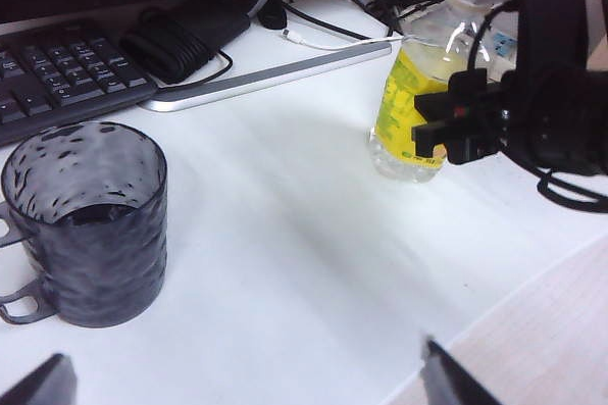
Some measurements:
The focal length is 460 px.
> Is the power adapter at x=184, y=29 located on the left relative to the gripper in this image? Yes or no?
Yes
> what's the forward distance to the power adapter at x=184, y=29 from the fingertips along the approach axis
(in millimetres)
Approx. 411 millimetres
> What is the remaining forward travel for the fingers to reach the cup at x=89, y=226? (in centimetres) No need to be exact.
Approx. 11 centimetres
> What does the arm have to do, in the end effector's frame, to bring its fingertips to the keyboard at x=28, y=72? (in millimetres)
Left: 214 millimetres / down: 34 millimetres / forward: 317 millimetres
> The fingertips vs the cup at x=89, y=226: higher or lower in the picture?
Lower
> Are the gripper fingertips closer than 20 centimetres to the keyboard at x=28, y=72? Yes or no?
No
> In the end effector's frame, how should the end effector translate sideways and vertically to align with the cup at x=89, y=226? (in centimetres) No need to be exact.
Left: 8 centimetres / down: 4 centimetres
